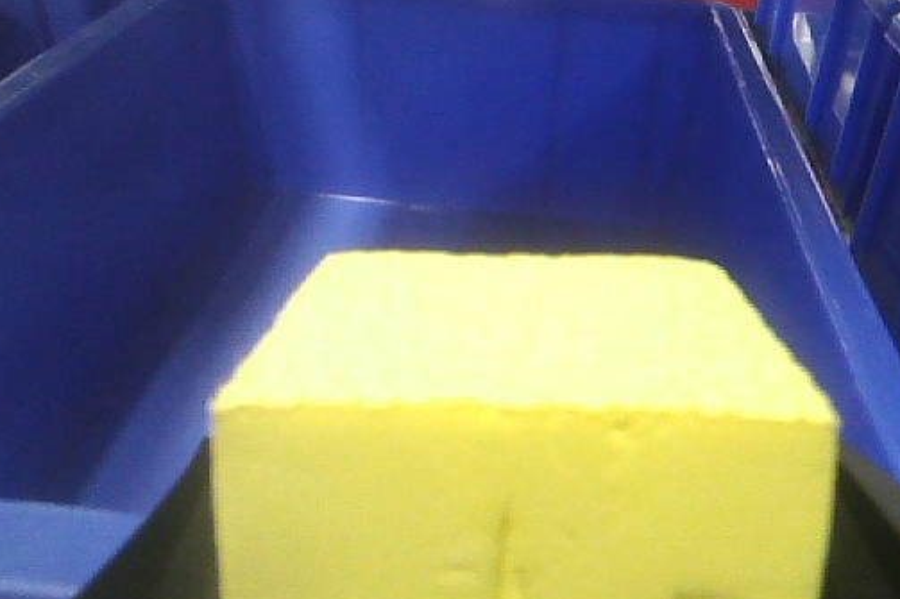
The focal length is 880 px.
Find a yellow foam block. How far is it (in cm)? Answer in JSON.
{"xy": [521, 483], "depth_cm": 7.2}
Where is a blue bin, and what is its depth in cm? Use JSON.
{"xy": [831, 4], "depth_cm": 77.7}
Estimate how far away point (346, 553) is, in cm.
7.5
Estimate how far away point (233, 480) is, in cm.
7.3
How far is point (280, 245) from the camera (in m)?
0.608
